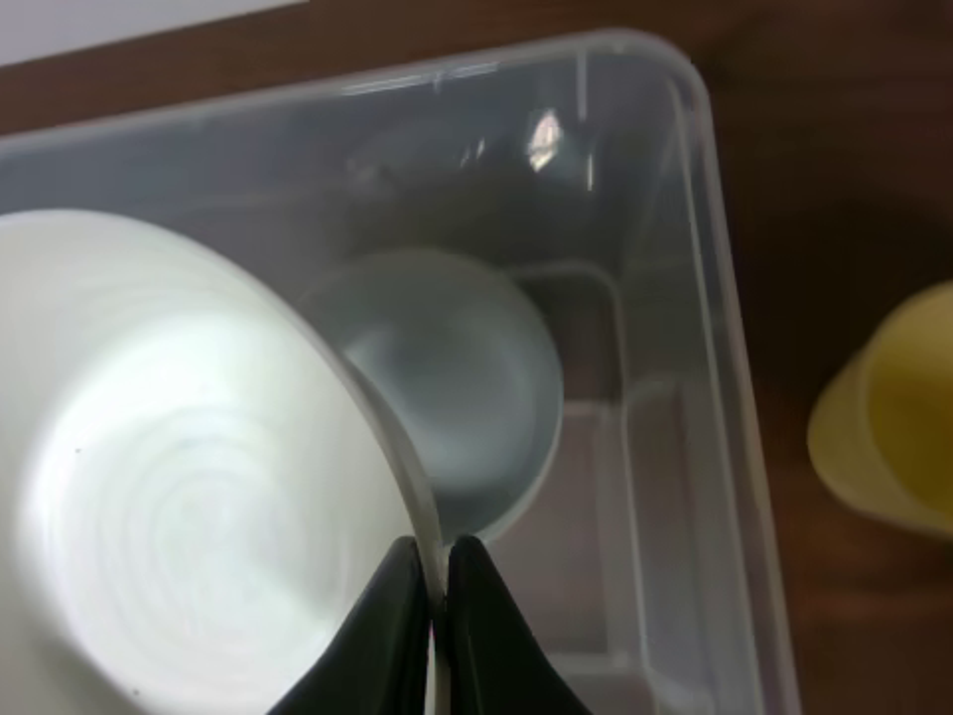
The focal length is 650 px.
Horizontal alignment with the container at pixel (x=519, y=157) requires moving which way, left or right?
Easy: right.

In the approach direction, what's the distance between the fingertips and the container at pixel (x=519, y=157)?
Estimated 16 centimetres.

